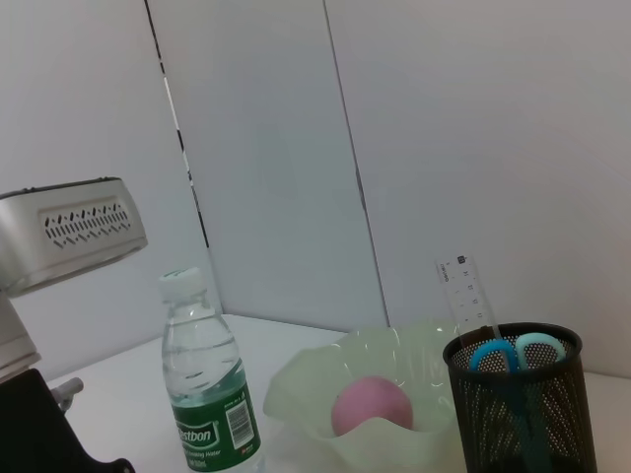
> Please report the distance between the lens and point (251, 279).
~960 millimetres
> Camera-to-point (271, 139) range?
~809 millimetres
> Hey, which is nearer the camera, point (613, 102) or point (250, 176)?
Point (613, 102)
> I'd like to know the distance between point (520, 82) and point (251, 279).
~563 millimetres
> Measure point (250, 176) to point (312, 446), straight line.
~456 millimetres
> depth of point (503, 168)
~554 millimetres
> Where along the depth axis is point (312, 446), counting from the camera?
~519 millimetres
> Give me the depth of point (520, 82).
~518 millimetres
